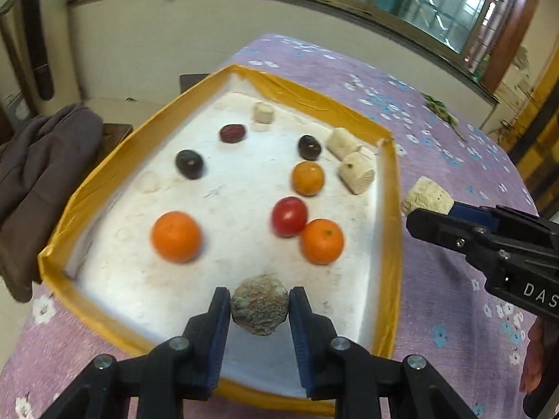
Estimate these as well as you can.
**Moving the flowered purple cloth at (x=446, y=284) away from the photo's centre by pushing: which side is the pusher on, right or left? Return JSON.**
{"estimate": "left"}

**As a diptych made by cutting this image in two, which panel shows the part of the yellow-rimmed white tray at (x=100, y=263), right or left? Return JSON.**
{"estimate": "left"}

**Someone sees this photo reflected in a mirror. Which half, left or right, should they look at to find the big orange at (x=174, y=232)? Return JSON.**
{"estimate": "right"}

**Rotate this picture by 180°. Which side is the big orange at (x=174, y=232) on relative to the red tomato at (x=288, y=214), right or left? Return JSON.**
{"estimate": "right"}

